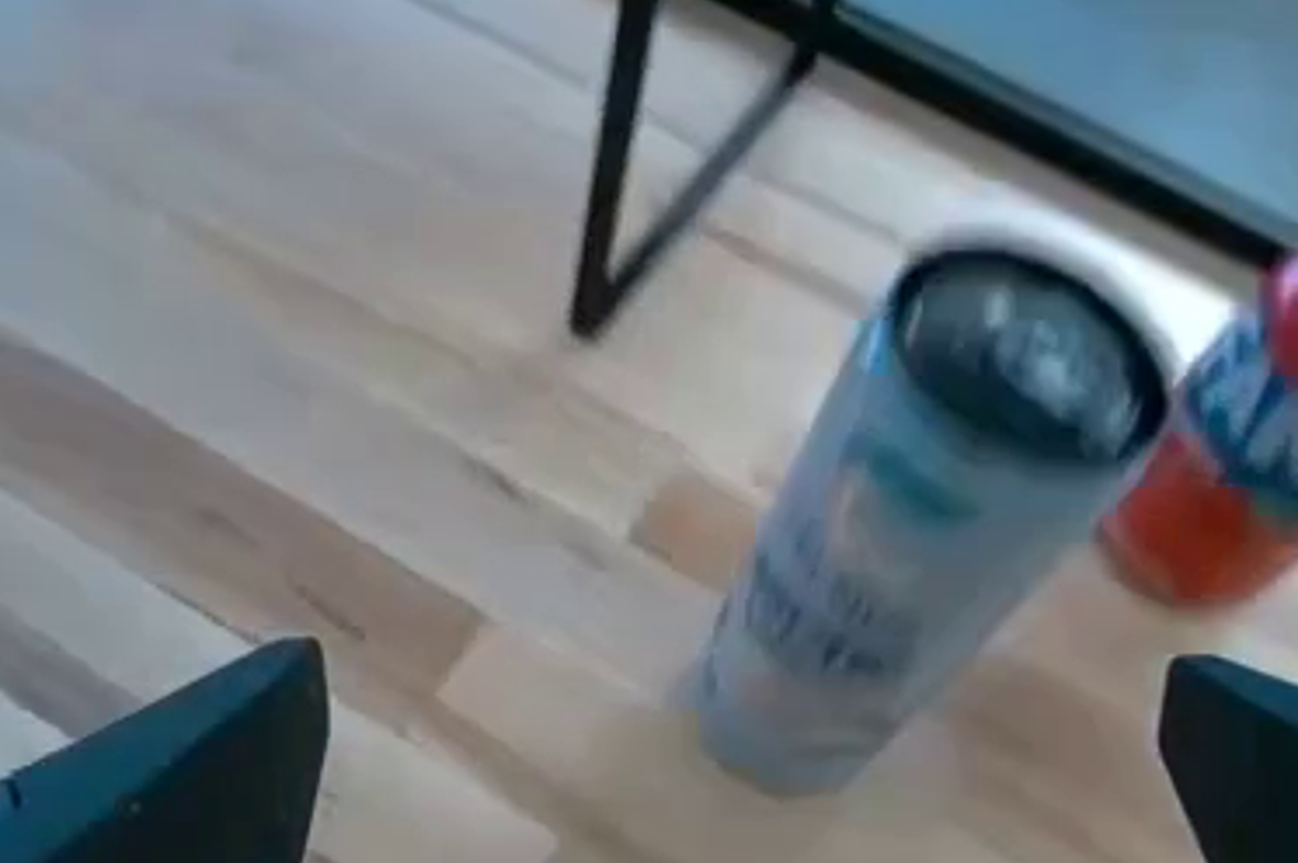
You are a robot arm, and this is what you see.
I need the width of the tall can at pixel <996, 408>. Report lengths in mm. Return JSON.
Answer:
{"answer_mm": 51}
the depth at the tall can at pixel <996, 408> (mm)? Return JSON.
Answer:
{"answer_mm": 193}
